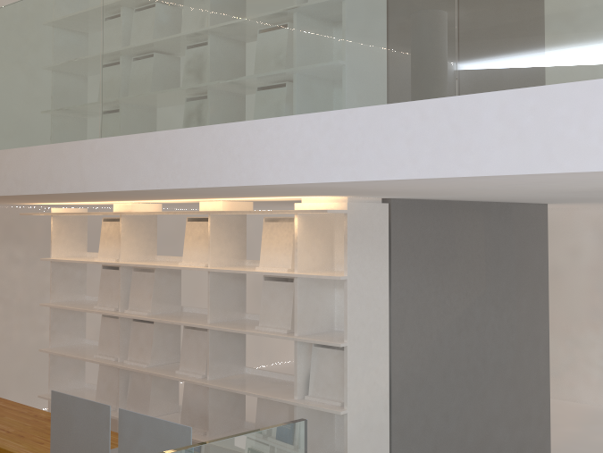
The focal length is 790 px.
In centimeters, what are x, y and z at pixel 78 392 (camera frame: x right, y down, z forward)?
(-163, 121, 595)

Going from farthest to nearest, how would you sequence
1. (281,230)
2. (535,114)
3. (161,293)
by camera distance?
(161,293) > (281,230) > (535,114)

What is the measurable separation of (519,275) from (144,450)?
3001mm

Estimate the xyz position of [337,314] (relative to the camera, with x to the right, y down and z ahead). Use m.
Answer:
(0.20, 0.48, 4.40)

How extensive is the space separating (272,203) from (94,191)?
2.29m

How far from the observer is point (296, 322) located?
4.20 m

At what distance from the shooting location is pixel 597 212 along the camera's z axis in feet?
23.9

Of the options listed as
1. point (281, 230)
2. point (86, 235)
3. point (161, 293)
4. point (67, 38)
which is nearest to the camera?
point (67, 38)

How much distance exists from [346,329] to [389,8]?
195 cm

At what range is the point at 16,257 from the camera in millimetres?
7116

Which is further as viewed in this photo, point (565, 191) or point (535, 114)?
point (565, 191)

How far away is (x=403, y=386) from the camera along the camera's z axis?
4303mm

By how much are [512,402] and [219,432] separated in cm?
191

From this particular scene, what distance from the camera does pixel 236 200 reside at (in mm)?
4766

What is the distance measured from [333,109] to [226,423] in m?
2.78

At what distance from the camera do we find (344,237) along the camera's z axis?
156 inches

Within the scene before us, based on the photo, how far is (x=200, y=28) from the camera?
3.03 meters

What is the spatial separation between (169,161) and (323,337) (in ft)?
5.08

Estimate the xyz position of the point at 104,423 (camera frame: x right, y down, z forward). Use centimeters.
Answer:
(-81, 81, 336)

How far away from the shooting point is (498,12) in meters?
2.16

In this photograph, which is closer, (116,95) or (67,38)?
(116,95)

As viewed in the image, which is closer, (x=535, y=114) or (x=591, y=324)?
(x=535, y=114)

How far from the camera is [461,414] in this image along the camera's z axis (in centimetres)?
474
